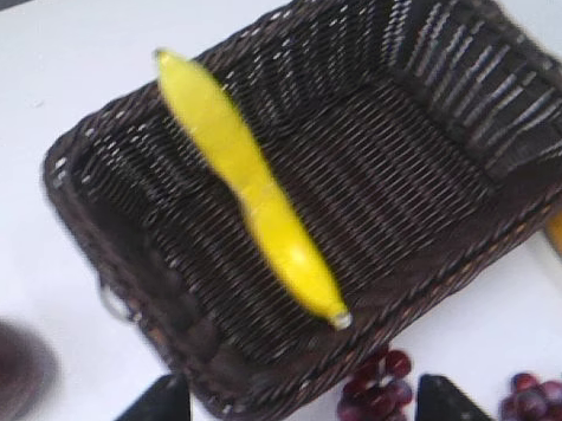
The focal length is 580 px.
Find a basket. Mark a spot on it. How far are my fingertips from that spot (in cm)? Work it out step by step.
Where the fingertips would meet: pixel (304, 419), depth: about 12.0 cm
Basket: pixel (148, 315), depth: about 29.1 cm
Forward = object depth - fingertip depth = 29.1 - 12.0 = 17.1 cm
Right of the fingertips: about -7.5 cm
Down from the fingertips: about -0.6 cm
Total distance = sqrt(forward^2 + right^2 + down^2) = sqrt(17.1^2 + (-7.5)^2 + (-0.6)^2) = 18.7 cm
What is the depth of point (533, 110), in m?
0.355
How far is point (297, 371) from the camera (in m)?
0.285
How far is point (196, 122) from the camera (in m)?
0.316
